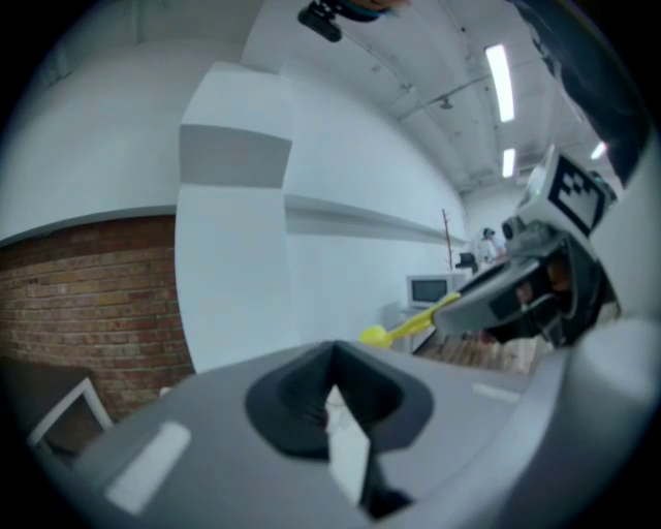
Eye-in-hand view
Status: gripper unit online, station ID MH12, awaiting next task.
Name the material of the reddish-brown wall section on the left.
Brick

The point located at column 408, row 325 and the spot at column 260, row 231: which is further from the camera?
the spot at column 260, row 231

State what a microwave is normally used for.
Heating food

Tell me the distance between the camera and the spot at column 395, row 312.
1.27 metres

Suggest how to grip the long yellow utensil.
Hold it firmly by its handle

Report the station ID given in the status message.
MH12

